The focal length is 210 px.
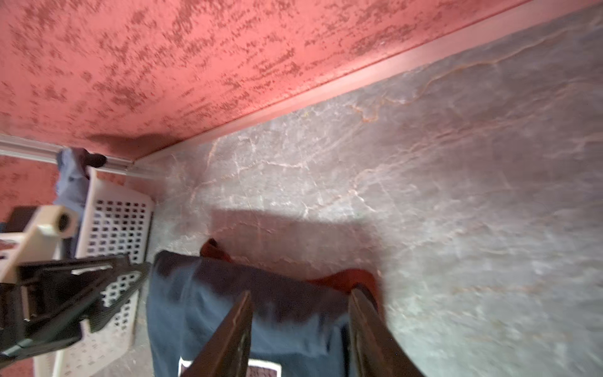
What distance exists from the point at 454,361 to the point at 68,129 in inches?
24.43

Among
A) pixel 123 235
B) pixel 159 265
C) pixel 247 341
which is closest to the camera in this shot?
pixel 247 341

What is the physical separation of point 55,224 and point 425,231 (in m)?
0.378

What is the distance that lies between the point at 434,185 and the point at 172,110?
34.2 cm

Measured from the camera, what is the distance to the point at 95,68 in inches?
8.97

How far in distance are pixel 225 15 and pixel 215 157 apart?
8.07 inches

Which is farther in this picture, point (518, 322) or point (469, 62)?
point (469, 62)

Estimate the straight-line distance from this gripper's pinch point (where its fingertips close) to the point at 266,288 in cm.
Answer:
9.3

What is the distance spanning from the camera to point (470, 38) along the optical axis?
15.2 centimetres

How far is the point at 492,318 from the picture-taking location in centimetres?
12.5

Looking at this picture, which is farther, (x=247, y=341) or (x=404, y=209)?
(x=404, y=209)

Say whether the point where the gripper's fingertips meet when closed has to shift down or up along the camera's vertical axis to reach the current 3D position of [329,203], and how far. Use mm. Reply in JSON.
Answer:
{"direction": "up", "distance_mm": 34}

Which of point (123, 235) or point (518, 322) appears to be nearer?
point (518, 322)

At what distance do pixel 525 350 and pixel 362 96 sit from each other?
19.2cm

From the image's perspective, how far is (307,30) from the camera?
0.177 m

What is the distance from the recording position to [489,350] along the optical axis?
0.407 feet

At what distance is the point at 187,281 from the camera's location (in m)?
0.214

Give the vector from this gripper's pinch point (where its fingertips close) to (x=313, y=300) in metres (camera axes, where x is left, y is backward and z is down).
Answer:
(-0.011, -0.064, 0.030)

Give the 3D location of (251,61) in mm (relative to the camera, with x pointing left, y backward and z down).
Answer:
(46, -213, -117)

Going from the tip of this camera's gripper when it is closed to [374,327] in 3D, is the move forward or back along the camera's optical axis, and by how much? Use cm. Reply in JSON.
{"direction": "back", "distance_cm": 2.1}

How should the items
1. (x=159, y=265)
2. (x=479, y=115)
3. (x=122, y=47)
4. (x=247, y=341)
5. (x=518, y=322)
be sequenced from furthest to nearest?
(x=159, y=265) > (x=122, y=47) > (x=479, y=115) > (x=518, y=322) > (x=247, y=341)

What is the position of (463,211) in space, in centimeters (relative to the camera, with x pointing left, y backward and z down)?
(-11.0, -14.0, 1.6)

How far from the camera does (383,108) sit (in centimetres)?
18.3

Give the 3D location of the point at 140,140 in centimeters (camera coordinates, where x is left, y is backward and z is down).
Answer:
(32.4, -43.7, -8.7)

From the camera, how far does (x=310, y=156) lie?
22.4 cm

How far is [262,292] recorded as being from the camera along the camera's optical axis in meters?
0.176

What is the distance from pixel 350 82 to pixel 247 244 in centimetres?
20.6
